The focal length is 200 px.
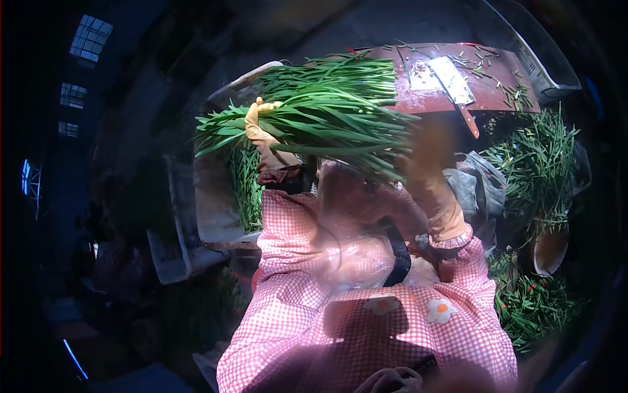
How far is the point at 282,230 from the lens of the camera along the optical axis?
1.095 feet

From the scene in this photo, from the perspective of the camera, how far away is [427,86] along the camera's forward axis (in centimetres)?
47.7

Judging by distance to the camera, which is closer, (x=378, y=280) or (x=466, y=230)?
(x=466, y=230)

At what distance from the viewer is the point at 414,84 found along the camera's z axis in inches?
19.19

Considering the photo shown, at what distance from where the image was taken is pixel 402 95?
501 mm

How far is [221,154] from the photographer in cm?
78.2

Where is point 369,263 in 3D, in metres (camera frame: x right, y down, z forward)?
(0.082, 0.128, 0.367)

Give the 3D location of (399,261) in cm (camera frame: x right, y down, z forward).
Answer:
(13.4, 11.8, 34.0)

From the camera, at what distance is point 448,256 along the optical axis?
1.002ft

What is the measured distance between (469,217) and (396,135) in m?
0.484

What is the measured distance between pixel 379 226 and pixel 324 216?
132mm

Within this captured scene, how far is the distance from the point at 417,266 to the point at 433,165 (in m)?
0.195

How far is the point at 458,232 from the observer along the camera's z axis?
0.272 m

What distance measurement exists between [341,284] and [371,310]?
5.46 inches

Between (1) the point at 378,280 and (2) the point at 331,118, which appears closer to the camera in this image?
(2) the point at 331,118

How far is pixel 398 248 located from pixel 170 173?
1033 mm

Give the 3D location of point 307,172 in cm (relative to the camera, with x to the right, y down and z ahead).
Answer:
(-3.8, -4.7, 38.3)

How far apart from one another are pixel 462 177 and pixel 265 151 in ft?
1.770

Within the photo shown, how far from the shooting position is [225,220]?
0.784m

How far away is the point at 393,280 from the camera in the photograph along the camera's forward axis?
0.327 metres
